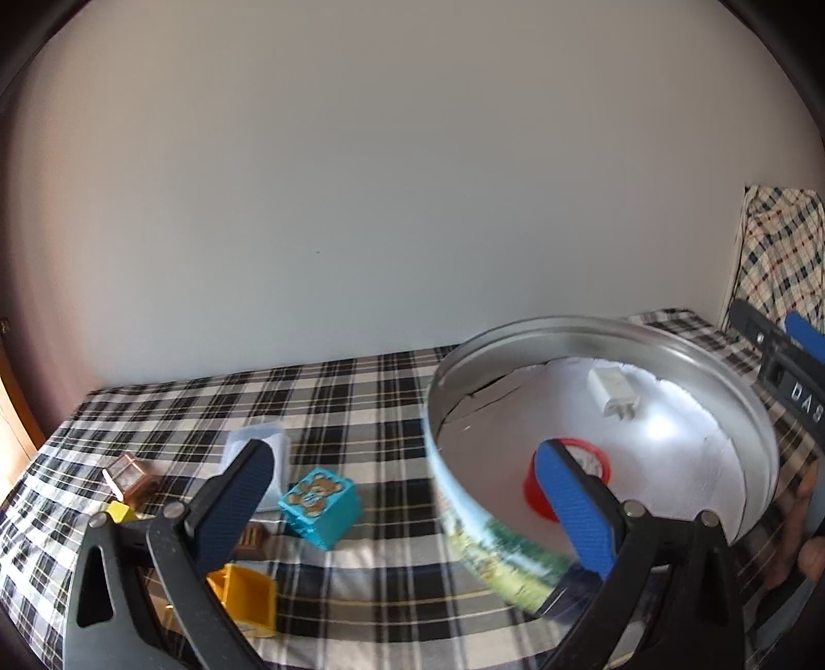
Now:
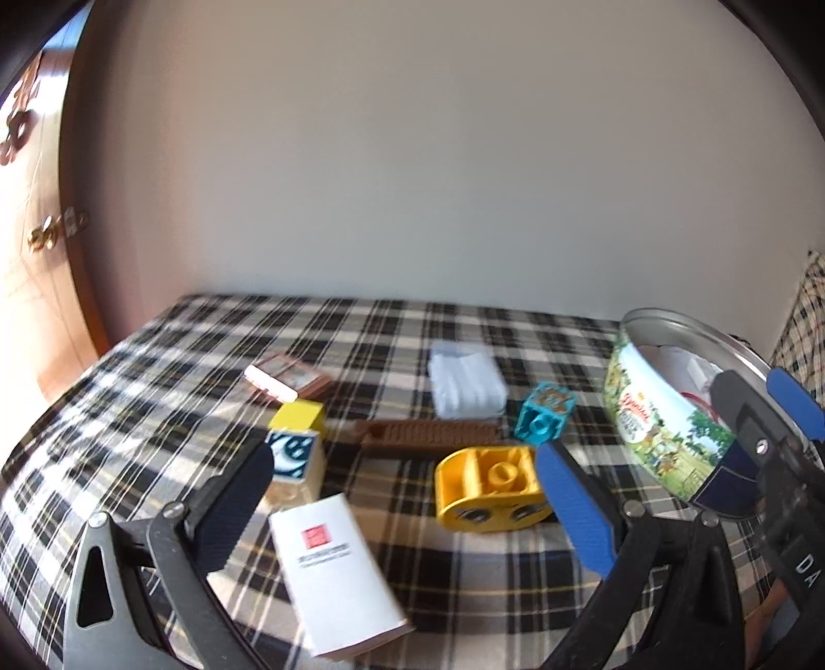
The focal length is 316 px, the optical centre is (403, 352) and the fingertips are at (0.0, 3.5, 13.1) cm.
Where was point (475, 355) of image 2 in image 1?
[279, 433]
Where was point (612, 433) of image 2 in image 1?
[430, 516]
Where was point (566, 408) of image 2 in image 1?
[326, 505]
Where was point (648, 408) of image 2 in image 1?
[447, 500]
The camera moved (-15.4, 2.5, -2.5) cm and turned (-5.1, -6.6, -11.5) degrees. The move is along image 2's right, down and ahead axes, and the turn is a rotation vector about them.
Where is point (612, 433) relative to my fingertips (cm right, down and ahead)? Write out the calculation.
Same point in image 1: (430, 516)
Lens distortion: too large to triangulate
Estimated depth ~ 21.2 cm
Right of the camera ~ 17.2 cm
Down from the camera ~ 6.7 cm
Offset = (right, down, depth) - fingertips = (17.2, 6.7, 21.2) - (0.0, 3.5, 13.1) = (17.2, 3.2, 8.1) cm
If I closed now, would that point be between the fingertips? no
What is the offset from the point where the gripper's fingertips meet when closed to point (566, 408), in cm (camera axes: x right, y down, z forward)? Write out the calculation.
Same point in image 1: (326, 505)
Lens distortion: too large to triangulate
Estimated depth ~ 19.6 cm
Right of the camera ~ 11.4 cm
Down from the camera ~ 3.9 cm
Offset = (right, down, depth) - fingertips = (11.4, 3.9, 19.6) - (0.0, 3.5, 13.1) = (11.4, 0.4, 6.5) cm
If I closed now, would that point be between the fingertips? no
